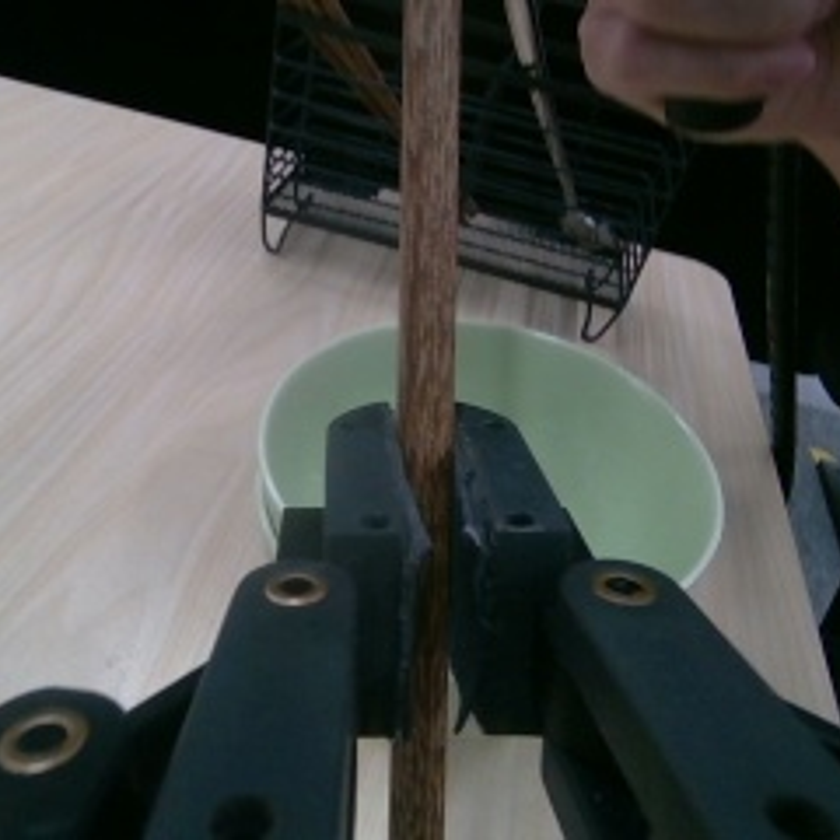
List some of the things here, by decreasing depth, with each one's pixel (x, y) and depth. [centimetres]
1. metal utensil: [575, 222]; 42.9 cm
2. light green bowl: [628, 470]; 23.3 cm

